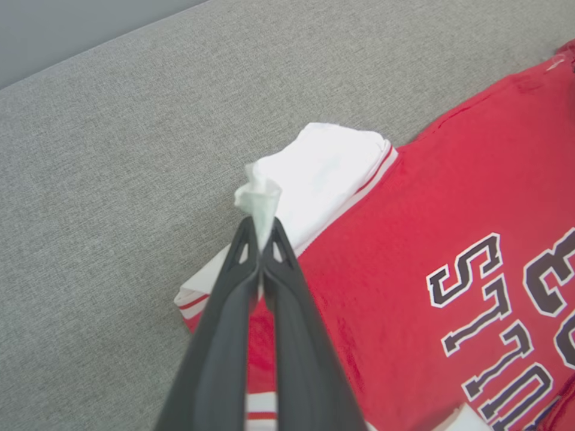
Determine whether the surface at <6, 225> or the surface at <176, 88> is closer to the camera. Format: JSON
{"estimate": "surface at <6, 225>"}
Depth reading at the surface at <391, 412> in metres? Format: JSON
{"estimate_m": 0.186}
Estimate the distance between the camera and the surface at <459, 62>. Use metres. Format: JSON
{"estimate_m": 0.269}
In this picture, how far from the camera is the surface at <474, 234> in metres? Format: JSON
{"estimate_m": 0.224}
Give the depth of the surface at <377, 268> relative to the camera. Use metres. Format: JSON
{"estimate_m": 0.201}
